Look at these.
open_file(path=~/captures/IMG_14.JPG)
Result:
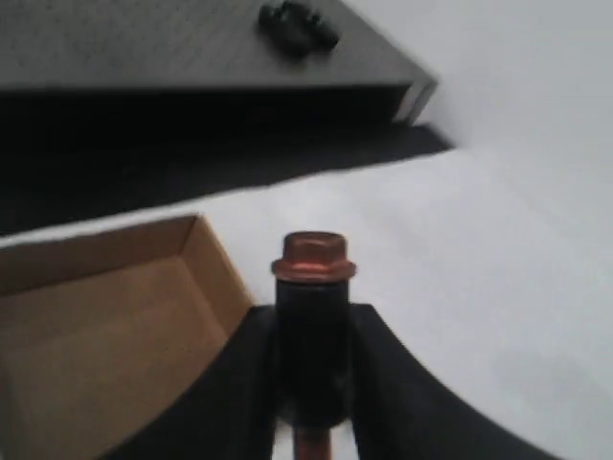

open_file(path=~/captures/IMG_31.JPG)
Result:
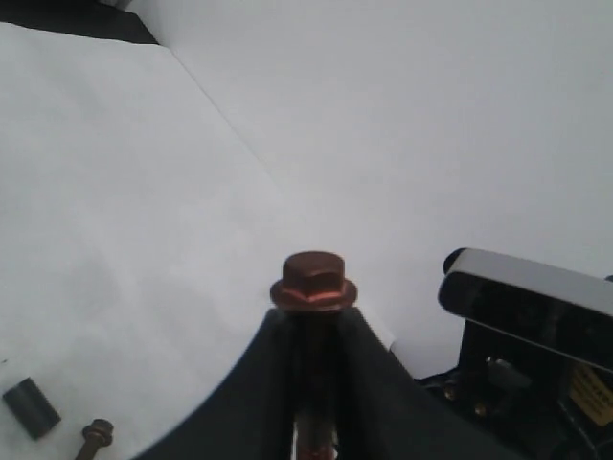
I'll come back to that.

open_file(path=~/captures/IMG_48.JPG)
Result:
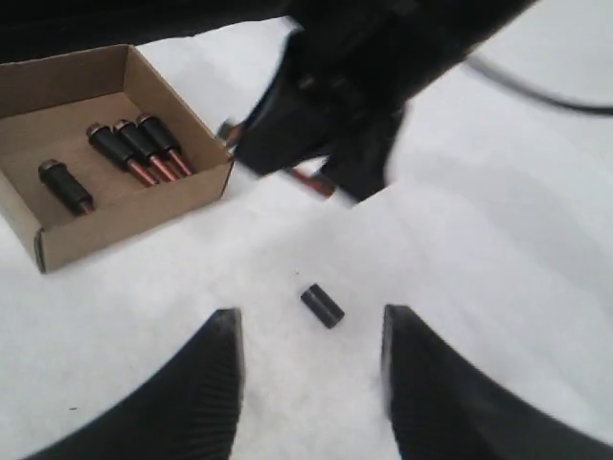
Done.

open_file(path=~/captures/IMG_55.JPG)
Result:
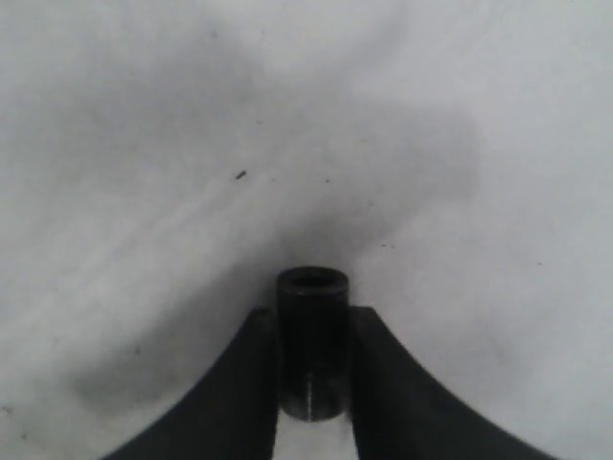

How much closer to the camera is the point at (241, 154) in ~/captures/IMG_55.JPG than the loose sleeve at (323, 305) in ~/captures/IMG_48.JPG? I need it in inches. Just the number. 9.6
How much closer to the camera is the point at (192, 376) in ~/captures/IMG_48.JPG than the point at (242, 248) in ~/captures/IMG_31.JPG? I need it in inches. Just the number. 19.3
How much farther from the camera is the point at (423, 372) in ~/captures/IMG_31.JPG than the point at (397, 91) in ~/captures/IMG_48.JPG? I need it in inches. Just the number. 18.3
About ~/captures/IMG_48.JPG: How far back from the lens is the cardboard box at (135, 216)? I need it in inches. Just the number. 13.2
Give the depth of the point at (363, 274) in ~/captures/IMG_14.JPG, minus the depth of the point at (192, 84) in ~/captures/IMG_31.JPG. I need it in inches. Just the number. -11.1
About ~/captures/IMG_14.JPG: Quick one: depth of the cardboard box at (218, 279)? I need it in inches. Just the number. 13.5
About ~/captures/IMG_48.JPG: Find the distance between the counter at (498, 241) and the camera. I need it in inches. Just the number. 19.5
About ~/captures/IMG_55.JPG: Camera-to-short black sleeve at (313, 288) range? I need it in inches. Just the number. 4.2
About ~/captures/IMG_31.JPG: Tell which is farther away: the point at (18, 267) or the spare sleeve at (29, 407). point at (18, 267)
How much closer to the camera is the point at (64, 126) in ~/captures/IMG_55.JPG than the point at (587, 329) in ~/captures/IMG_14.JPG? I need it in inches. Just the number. 16.2
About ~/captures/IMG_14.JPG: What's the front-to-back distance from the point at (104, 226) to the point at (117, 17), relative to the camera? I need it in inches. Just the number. 6.4
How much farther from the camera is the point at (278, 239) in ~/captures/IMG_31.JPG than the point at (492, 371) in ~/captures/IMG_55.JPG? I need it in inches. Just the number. 19.6
